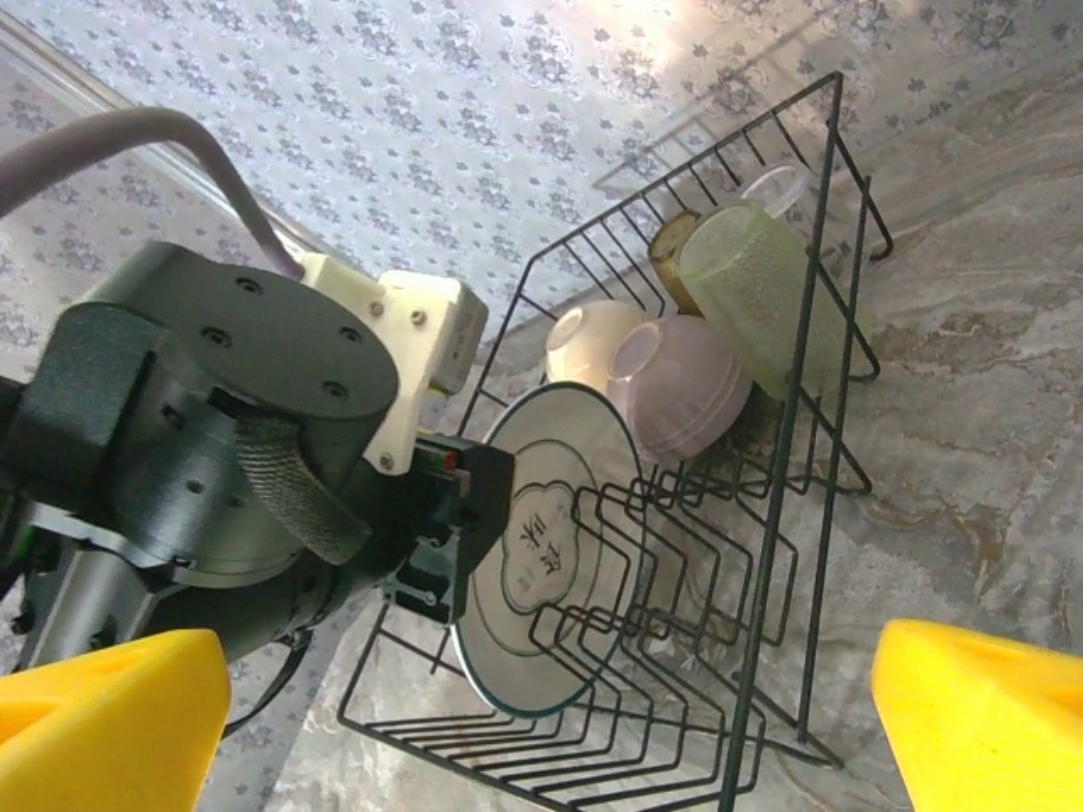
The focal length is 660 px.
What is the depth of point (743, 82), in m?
0.564
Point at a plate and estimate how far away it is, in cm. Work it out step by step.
Location: (559, 559)
Opposite edges: (525, 715), (584, 385)
Span in the image = √((584 − 525)² + (715 − 385)²) = 335 px
Physical span ≈ 19.2 cm
Distance from the camera = focal length × physical span / span in the image = 660 × 19.2 / 335 = 37.8 cm
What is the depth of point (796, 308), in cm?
37.4
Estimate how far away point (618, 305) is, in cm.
58.7
